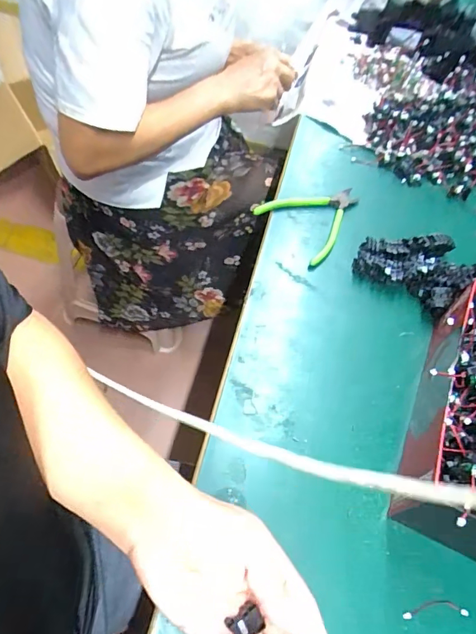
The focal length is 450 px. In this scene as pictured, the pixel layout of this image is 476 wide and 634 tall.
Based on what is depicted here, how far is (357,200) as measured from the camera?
61.5 cm

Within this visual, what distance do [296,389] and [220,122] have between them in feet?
2.014

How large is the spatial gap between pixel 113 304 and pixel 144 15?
2.290ft

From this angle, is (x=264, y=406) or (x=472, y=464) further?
(x=264, y=406)

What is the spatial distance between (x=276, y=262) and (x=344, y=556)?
0.320 m

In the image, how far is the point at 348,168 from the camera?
655 mm

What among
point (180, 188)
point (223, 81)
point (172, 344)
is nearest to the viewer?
point (223, 81)

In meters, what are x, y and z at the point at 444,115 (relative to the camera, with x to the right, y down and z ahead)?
(0.297, -0.290, 0.641)

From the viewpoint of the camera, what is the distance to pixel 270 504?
408mm

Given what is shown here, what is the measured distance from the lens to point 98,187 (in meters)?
0.815

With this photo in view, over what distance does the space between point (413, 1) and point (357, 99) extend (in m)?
0.246

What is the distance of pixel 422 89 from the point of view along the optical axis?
71.5cm

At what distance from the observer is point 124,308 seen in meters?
1.111

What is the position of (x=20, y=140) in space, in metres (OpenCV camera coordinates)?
(-0.639, -0.519, 1.310)

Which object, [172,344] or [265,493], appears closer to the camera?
[265,493]

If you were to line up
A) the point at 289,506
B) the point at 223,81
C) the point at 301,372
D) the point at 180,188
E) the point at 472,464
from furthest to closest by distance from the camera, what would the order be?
the point at 180,188, the point at 223,81, the point at 301,372, the point at 289,506, the point at 472,464

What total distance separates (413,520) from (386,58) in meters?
0.704

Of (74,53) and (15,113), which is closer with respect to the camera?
(74,53)

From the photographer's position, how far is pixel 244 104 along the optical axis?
0.654 meters

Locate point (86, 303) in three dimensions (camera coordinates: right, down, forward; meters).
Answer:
(-0.392, -0.035, 1.153)

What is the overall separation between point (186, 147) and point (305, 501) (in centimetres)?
59.7

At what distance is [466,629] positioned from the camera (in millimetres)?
358

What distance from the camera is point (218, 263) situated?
0.972 metres
